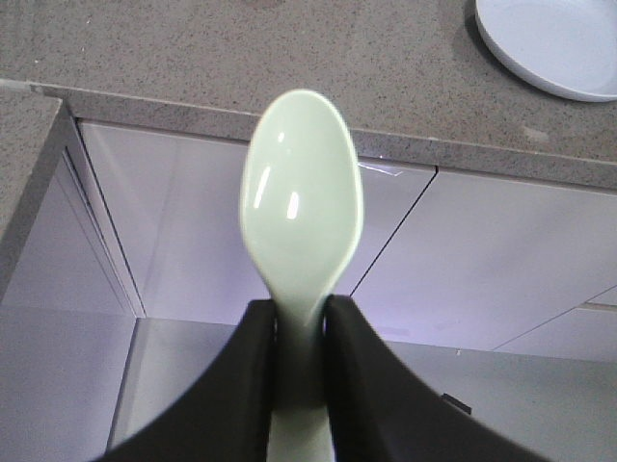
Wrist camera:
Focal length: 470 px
i need the depth for point column 59, row 363
Reply in plain English.
Answer: Point column 59, row 363 lies at roughly 61 cm from the camera.
Is point column 276, row 379 less than 8 cm out from the lens?
Answer: no
Distance of point column 239, row 109 from the lens? Reply in plain English.
Answer: The picture puts point column 239, row 109 at a depth of 47 cm.
Is it point column 399, row 132 or point column 269, row 444 that's farther from the camera? Reply in plain English.
Answer: Of the pair point column 399, row 132 and point column 269, row 444, the one farther out is point column 399, row 132.
Camera-to-point column 40, row 119 range? Reply in plain English.
Answer: The picture puts point column 40, row 119 at a depth of 43 cm.
Could you work out the distance between point column 59, row 363 and point column 399, row 132? Reply in plain English.
Answer: The distance of point column 59, row 363 from point column 399, row 132 is about 51 cm.
Does point column 437, row 80 lie beyond 90 cm of the camera?
Answer: no
